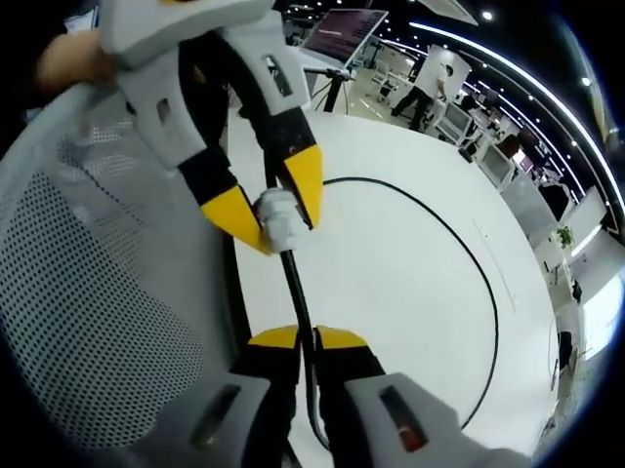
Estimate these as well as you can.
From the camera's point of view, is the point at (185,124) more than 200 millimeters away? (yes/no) no
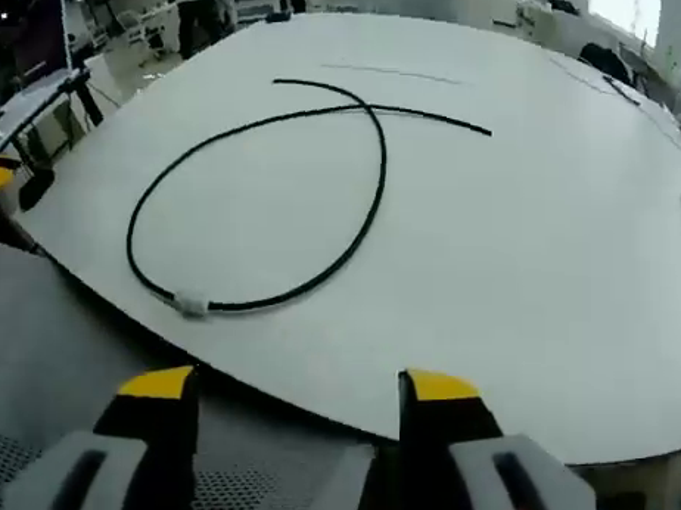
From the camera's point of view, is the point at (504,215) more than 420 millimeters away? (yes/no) no
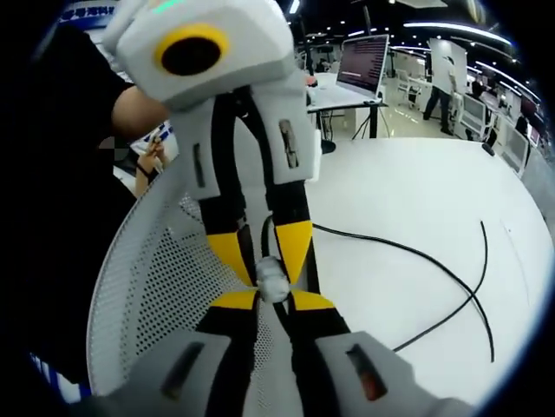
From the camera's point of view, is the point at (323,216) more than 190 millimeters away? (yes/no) yes
